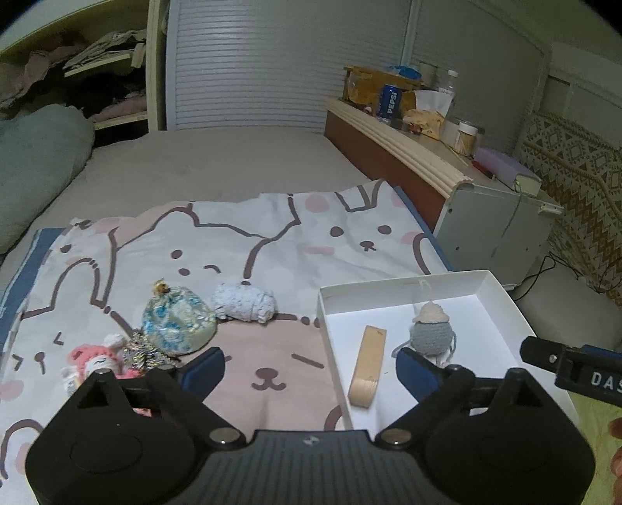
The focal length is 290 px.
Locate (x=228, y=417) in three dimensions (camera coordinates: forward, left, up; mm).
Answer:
(259, 81, -135)

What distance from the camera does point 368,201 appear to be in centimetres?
54.1

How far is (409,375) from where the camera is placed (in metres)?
0.132

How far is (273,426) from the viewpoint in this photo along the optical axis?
25.9 cm

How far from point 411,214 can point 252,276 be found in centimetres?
30.5

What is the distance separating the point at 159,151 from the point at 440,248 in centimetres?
83.6

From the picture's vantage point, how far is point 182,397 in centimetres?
7.8

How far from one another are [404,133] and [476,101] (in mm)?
848

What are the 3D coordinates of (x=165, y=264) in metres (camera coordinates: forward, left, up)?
(0.408, 0.223, 0.028)

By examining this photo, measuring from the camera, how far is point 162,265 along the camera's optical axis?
406mm

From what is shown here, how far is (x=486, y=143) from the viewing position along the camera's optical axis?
1185mm

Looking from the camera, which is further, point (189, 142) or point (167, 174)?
point (189, 142)

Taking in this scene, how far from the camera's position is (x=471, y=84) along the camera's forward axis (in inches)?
37.72

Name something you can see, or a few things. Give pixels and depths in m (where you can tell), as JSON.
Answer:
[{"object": "grey pillow", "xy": [35, 163]}, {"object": "cartoon blanket", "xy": [272, 241], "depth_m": 0.466}, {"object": "white box", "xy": [502, 299], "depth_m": 0.351}, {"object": "bedside cabinet", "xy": [486, 229], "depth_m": 0.475}, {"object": "pink doll", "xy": [97, 359], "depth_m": 0.245}, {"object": "wooden block", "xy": [368, 365], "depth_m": 0.269}]

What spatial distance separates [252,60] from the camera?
0.806 m

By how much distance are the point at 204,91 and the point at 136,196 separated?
581 millimetres

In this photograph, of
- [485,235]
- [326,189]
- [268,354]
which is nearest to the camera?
[268,354]

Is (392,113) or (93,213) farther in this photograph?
(392,113)
